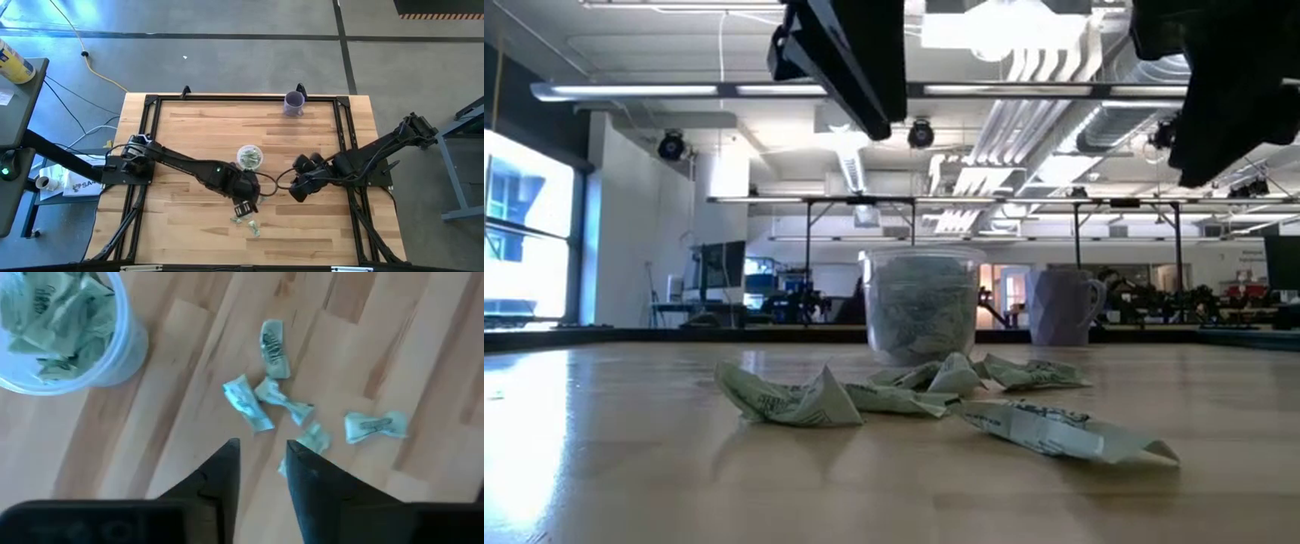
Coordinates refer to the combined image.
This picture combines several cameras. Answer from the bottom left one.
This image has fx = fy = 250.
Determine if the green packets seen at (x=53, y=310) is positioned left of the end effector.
Yes.
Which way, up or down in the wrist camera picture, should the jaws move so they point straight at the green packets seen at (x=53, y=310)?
Up.
